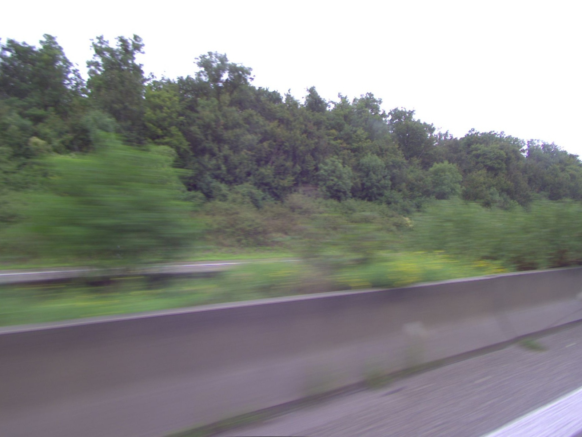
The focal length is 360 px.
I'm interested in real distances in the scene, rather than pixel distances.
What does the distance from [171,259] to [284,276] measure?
1.33 meters

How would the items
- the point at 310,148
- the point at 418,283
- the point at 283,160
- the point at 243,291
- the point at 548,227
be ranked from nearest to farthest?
the point at 243,291 < the point at 418,283 < the point at 548,227 < the point at 283,160 < the point at 310,148

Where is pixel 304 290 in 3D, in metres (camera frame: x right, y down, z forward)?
(0.14, 0.73, 3.83)

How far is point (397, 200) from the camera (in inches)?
1757

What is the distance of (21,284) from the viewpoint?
3.12 metres

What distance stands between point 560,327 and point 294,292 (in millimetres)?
4227

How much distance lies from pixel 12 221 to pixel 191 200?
193 centimetres

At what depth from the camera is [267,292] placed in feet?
11.5

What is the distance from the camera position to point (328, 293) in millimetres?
3605

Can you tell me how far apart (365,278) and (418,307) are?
0.72 meters

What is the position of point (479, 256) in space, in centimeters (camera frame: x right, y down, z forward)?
(314, 61, 617)

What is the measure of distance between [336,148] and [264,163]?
13417 mm

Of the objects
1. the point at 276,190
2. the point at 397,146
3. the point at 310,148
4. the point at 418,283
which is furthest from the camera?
the point at 397,146

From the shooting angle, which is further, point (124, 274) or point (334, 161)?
point (334, 161)

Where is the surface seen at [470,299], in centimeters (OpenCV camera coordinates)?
(224, 98, 461)

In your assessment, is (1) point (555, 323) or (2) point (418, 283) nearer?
(2) point (418, 283)

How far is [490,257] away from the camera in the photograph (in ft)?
20.4

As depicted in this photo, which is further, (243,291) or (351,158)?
(351,158)

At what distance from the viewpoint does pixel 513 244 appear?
6.10m

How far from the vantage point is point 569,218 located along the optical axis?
630 centimetres

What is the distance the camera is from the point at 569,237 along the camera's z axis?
20.9 ft

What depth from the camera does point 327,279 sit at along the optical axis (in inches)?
149

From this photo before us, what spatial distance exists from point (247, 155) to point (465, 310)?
33.4 metres
